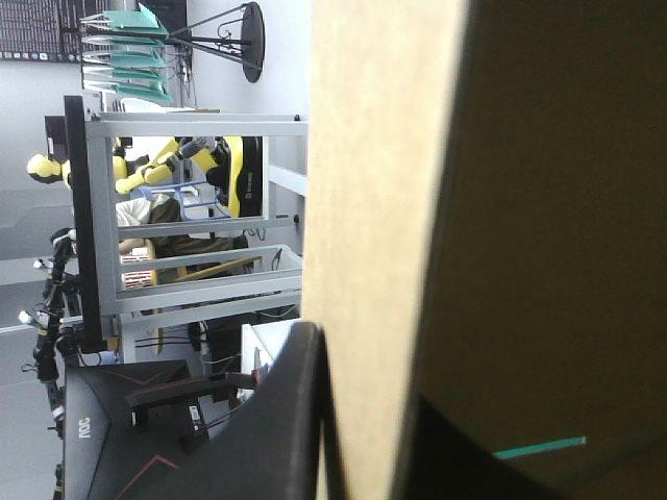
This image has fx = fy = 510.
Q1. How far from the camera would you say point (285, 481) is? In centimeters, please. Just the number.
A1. 6.1

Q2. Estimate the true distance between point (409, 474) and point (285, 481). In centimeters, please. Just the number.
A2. 1.5

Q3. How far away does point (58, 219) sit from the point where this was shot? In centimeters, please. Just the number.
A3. 423.6

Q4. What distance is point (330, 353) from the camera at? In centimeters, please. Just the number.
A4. 9.7

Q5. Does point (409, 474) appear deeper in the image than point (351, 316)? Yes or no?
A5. no

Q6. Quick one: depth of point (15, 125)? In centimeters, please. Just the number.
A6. 406.0

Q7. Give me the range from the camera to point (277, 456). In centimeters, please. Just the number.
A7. 6.7

